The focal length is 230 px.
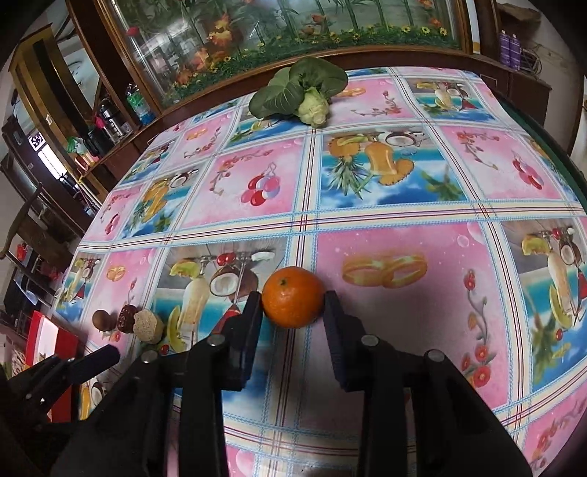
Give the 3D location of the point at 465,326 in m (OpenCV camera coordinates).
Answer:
(0.097, 0.047, 0.092)

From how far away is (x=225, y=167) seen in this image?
0.856 ft

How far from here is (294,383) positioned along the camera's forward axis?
0.105 metres

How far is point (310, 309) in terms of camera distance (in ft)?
0.355

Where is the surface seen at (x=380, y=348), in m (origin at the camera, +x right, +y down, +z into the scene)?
(0.032, 0.038, 0.071)

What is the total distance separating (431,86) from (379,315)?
14.19 inches

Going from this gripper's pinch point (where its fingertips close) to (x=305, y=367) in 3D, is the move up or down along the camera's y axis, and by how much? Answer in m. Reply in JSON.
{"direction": "down", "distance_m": 0.032}

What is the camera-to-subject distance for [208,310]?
0.148m

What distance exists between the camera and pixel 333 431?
0.274ft

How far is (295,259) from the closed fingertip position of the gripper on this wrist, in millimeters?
33

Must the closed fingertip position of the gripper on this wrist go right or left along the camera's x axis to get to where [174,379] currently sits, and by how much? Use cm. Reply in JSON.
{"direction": "left", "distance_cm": 4.3}

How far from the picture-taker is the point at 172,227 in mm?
221

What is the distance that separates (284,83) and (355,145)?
14.2cm

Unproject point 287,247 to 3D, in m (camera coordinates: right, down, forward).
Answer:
(-0.002, 0.004, 0.159)

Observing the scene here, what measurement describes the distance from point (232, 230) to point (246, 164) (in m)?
0.099

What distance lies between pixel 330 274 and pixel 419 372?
0.084m

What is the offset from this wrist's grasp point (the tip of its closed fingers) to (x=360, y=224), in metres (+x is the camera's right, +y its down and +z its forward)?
(0.047, -0.049, 0.023)

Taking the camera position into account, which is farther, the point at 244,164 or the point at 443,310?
the point at 244,164

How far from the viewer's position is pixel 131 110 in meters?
0.999

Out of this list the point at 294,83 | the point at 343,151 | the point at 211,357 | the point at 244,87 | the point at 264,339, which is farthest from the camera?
the point at 244,87

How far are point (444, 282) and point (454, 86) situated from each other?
1.156ft

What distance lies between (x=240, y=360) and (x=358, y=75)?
1.366 feet

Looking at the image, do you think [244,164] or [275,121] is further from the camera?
[275,121]

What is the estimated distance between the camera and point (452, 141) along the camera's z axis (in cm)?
17.7

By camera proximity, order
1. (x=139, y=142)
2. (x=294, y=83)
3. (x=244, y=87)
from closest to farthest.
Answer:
(x=294, y=83), (x=244, y=87), (x=139, y=142)

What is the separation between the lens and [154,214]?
255 mm
